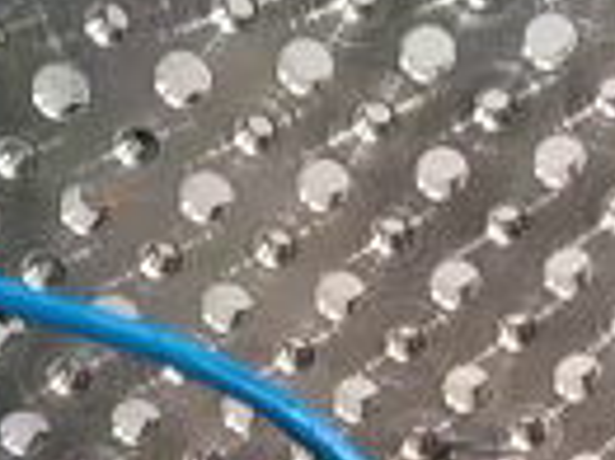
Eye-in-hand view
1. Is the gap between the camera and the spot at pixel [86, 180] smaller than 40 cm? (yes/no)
Yes.
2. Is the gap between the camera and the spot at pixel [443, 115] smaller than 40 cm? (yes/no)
Yes.
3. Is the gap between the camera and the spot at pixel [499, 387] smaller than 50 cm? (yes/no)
Yes.
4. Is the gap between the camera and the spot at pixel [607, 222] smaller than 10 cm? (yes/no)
No.
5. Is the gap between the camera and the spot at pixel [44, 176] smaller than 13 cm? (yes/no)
No.
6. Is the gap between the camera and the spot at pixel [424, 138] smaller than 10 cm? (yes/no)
No.
